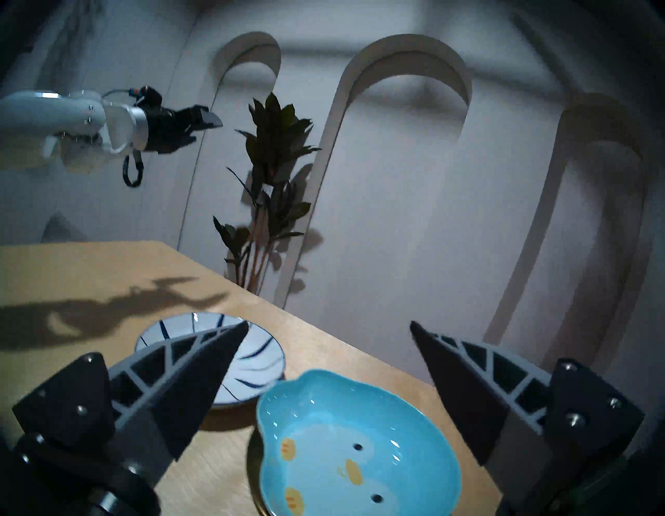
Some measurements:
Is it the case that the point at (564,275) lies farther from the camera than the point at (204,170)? No.
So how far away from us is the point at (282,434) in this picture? About 0.28 metres from the camera.
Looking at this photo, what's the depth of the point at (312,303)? The depth is 1.90 metres.
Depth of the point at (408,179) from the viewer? Maybe 1.59 metres.
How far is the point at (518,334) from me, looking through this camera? Its depth is about 1.40 metres.
